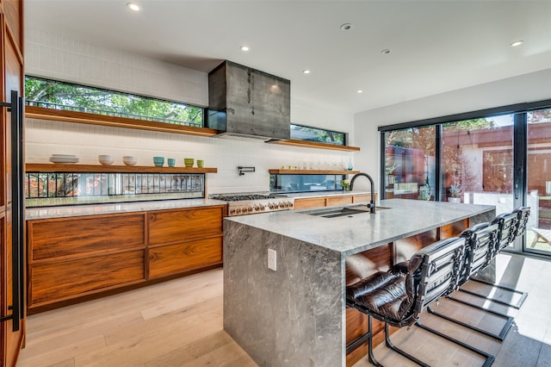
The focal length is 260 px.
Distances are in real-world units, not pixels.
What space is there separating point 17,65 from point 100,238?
1534mm

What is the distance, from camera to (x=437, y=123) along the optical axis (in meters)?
4.86

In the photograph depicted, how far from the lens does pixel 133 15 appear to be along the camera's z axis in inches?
96.7

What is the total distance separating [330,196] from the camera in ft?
15.6

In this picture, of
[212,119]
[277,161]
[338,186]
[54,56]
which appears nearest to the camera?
[54,56]

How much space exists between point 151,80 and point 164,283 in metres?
2.55

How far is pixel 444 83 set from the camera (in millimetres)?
4281

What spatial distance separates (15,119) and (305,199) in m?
3.71

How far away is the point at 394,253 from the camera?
217 centimetres

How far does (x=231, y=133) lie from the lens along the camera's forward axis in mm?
3590

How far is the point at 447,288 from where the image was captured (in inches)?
56.7

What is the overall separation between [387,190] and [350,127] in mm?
1727

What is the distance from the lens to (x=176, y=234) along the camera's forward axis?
2932 millimetres

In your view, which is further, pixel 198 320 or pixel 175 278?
pixel 175 278

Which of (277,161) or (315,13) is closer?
(315,13)

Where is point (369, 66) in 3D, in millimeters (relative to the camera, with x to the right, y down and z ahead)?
(1296, -1603, 3582)

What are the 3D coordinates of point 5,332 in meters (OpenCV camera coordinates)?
(-1.37, 0.75, 1.32)

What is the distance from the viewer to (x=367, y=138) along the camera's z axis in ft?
19.8

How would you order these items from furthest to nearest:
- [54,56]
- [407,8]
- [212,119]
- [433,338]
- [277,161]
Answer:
[277,161], [212,119], [54,56], [407,8], [433,338]

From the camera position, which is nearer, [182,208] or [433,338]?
[433,338]

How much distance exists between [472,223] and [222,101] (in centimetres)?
341

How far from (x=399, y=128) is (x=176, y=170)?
176 inches

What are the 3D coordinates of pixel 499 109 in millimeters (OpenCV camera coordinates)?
(3539, -1162, 4113)
